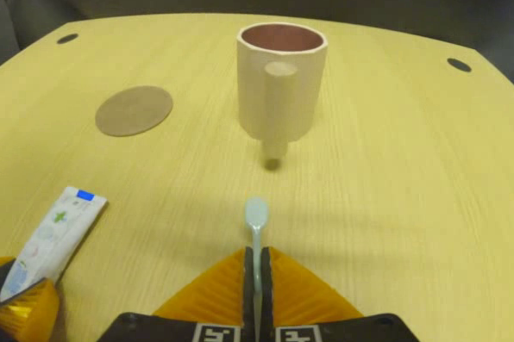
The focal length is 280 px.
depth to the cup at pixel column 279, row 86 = 182mm
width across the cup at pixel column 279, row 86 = 74mm
